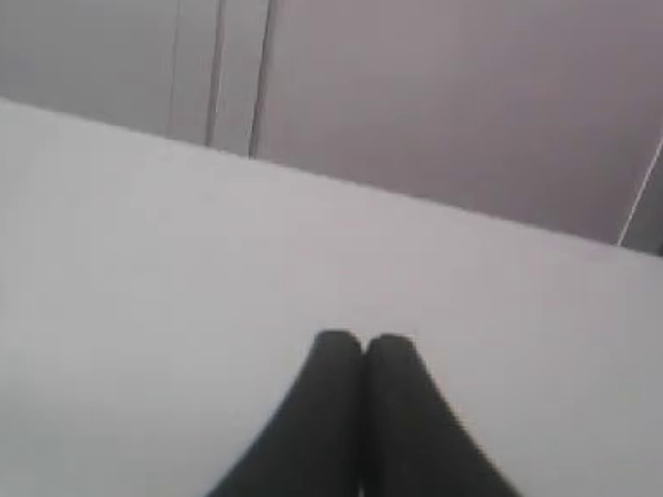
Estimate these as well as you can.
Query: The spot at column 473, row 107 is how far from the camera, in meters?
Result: 1.114 m
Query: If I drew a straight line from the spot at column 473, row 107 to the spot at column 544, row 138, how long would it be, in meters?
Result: 0.103 m
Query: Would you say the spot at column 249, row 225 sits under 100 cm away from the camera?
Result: yep
